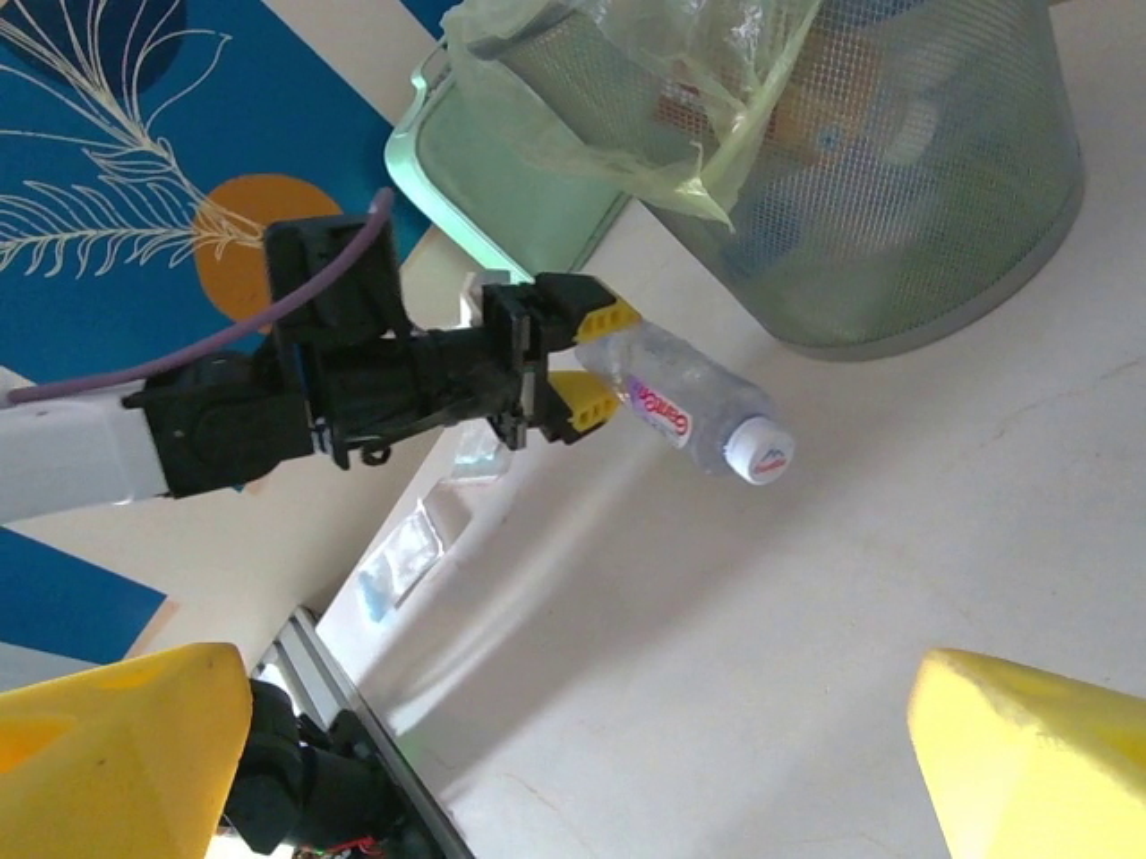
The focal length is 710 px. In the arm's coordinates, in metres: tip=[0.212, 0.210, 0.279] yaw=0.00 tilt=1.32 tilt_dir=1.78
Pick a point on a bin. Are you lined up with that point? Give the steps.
Bin: at (976, 222)
Where the gripper would land if lowered straight down: below the image
Gap right in the image: about 0.101 m
Gap up in the image: about 0.300 m
Image right, in the arm's axes = (cos(yaw), sin(yaw)) = (cos(0.00), sin(0.00)) = (1.000, 0.000)
Image up, in the arm's axes = (-sin(yaw), cos(yaw)) = (0.000, 1.000)
Move = gap right * image right + gap up * image up = 0.101 * (1.000, 0.000) + 0.300 * (0.000, 1.000) = (0.101, 0.300) m
Goal = tip + move = (0.212, 0.210) + (0.101, 0.300) = (0.313, 0.510) m
Distance to move = sqrt(0.101^2 + 0.300^2) = 0.317 m
Lined up (within 0.02 m)? 0.317 >= 0.02, so no
